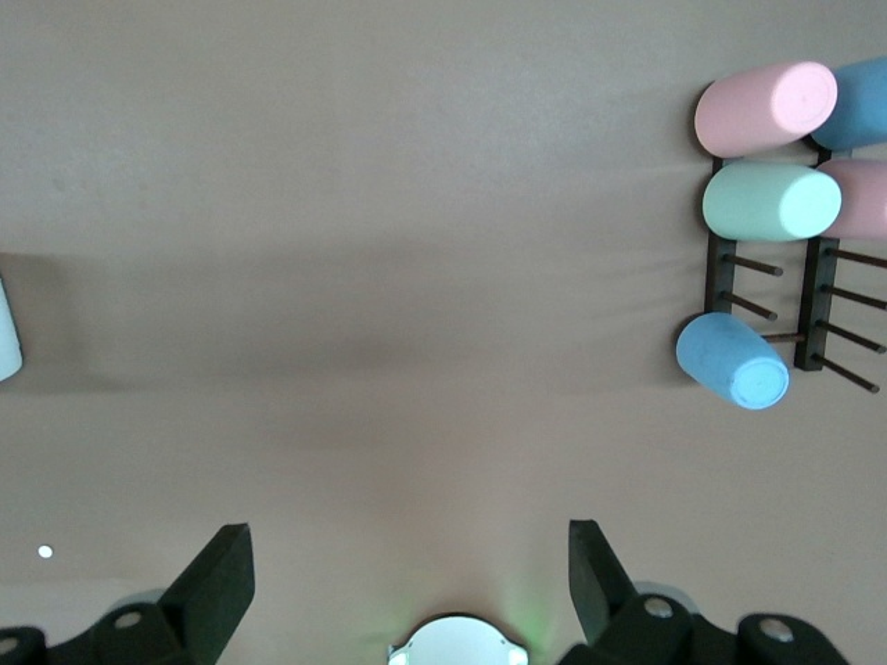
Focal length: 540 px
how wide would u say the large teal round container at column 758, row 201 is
About 2.8 inches
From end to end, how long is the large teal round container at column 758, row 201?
About 4.9 inches
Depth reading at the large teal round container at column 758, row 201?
About 18.6 inches
